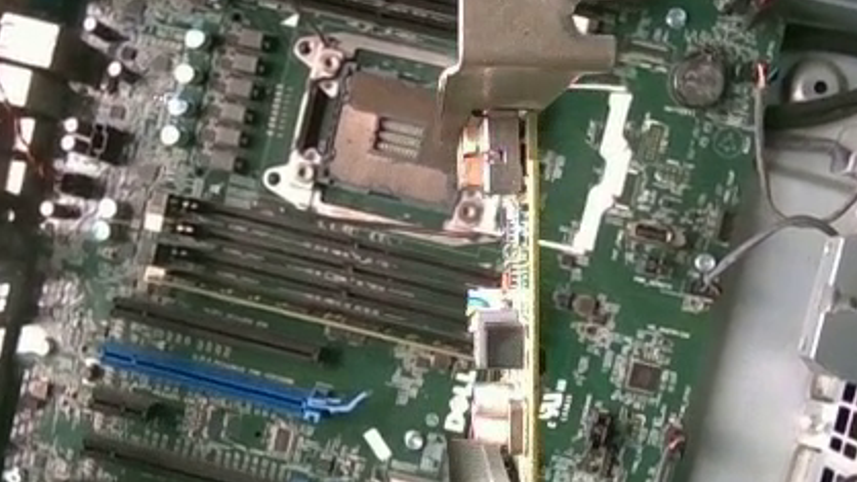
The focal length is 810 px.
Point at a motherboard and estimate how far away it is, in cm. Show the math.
Location: (308, 288)
Edges: (43, 241), (712, 311)
Size in pixels = sqrt((712 - 43)^2 + (311 - 241)^2) = 673 px
Actual size: about 28.5 cm
Depth = focal length * actual size / size in pixels = 810 * 28.5 / 673 = 34.3 cm
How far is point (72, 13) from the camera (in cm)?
34.0
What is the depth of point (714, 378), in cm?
34.8
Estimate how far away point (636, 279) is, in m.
0.334
